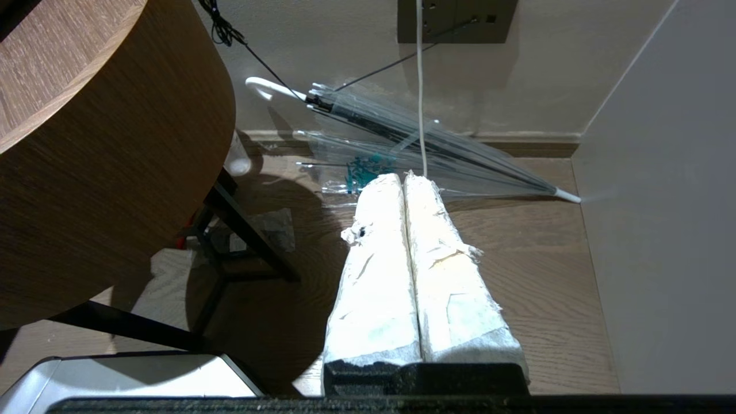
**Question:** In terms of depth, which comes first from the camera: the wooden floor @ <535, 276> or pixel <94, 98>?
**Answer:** I'd say pixel <94, 98>.

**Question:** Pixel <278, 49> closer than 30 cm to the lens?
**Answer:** no

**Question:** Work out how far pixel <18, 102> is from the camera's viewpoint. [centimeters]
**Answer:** I'd estimate 22.4 cm.

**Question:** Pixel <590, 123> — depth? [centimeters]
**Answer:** The depth is 76.7 cm.

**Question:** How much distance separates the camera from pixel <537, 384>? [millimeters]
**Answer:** That's 679 mm.

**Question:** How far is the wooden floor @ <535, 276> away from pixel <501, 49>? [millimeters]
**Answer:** They're about 442 mm apart.

